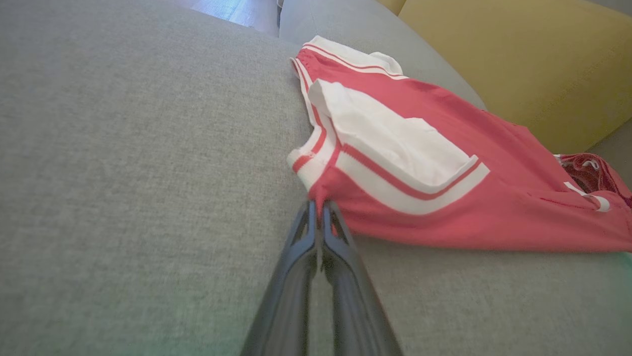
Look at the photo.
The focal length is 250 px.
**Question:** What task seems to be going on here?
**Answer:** The gripper is picking up or folding a red and white piece of fabric.

**Question:** Give me the range from the camera to the spot at (x=500, y=158). I need it in cm.
**Answer:** 26.6 centimeters.

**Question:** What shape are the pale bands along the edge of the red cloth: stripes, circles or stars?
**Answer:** Stripes

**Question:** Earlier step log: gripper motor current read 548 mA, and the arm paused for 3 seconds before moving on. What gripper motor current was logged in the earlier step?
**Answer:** 548 mA

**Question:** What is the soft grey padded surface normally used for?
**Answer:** Sitting or resting on

